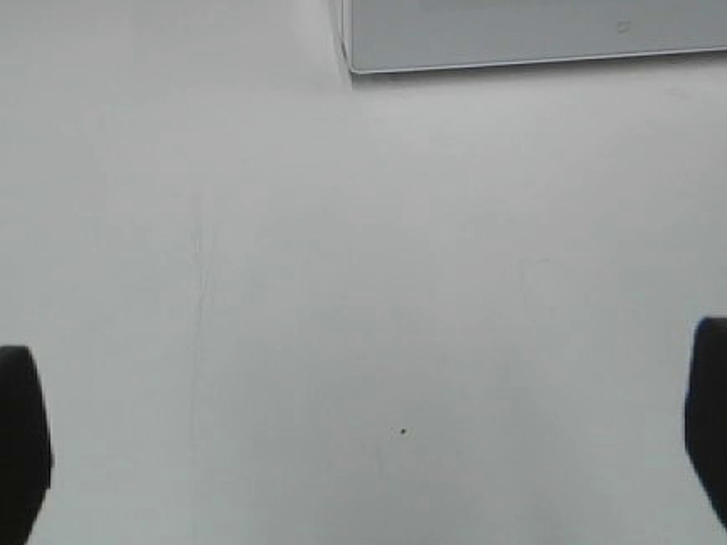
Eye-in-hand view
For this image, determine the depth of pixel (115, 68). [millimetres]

Around 538 mm.

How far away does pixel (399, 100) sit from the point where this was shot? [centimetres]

Somewhere near 52 cm.

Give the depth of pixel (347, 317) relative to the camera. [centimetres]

Approximately 43 cm.

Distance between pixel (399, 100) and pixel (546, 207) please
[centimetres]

approx 12 cm

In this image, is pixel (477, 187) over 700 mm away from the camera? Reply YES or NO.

NO.

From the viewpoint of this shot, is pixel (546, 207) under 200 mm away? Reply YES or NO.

NO.

